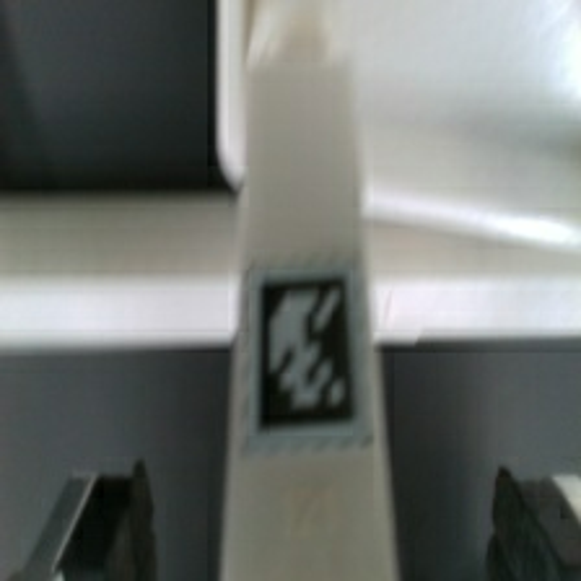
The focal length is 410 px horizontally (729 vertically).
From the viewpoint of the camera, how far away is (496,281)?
0.171m

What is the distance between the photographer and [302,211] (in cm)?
10.1

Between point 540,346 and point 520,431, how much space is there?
0.049 meters

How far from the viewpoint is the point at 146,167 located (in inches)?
7.31

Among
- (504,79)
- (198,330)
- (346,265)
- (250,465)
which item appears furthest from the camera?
(198,330)

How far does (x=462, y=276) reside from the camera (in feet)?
0.558

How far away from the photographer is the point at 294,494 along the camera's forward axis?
67 millimetres

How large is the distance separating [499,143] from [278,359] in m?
0.132

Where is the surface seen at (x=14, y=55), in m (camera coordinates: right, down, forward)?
(-0.113, -0.052, 0.165)

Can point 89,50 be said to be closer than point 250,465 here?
No

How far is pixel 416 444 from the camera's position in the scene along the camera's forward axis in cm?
27.1

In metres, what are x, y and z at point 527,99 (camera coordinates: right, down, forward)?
(0.093, -0.042, 0.164)

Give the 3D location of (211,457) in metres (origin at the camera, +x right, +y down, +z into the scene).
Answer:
(-0.057, 0.067, 0.282)

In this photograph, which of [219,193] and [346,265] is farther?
[219,193]

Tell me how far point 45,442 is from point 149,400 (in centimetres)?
8.2

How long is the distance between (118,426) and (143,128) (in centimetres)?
13.8

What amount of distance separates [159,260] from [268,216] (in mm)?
94

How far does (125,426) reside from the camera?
0.268 meters

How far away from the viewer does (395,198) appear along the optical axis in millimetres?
179

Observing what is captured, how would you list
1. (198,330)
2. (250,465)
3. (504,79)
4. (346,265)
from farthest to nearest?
(198,330) → (504,79) → (346,265) → (250,465)

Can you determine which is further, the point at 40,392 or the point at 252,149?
the point at 40,392

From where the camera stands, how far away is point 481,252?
16.6 cm
